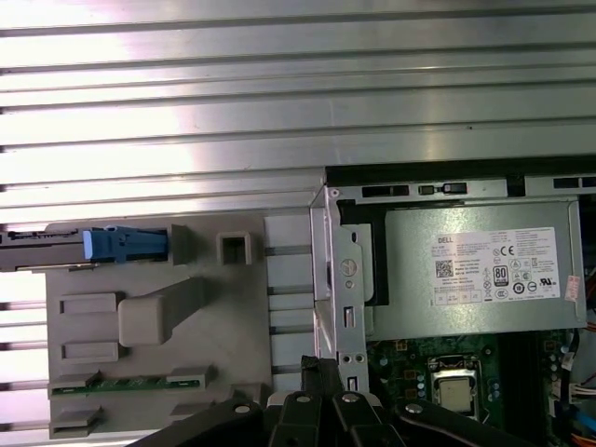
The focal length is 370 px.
Compared to the disk at pixel (121, 244), how much farther from the lens is pixel (562, 334)? Tell me briefly.
Answer: With the disk at pixel (121, 244) set to zero depth, pixel (562, 334) sits at 11.7 centimetres.
Pixel (564, 250) and pixel (562, 334): distance? Tell me briefly.
Answer: The estimated distance from pixel (562, 334) to pixel (564, 250) is 19.3 centimetres.
Is pixel (128, 120) at a shallower depth than pixel (578, 188)?
Answer: no
Measure the straight-line distance from pixel (71, 209) to the disk at pixel (121, 244). Tell me briefly.
Answer: The distance separating pixel (71, 209) and the disk at pixel (121, 244) is roughly 17.5 centimetres.
Relative to the camera, is pixel (64, 381) nearer than pixel (564, 250)?
Answer: no
Find the depth of pixel (118, 201). Tell me briefly.
Answer: Looking through the camera, pixel (118, 201) is about 37.1 centimetres away.
Are the camera and pixel (71, 209) separated by more than 70 centimetres?
Answer: no
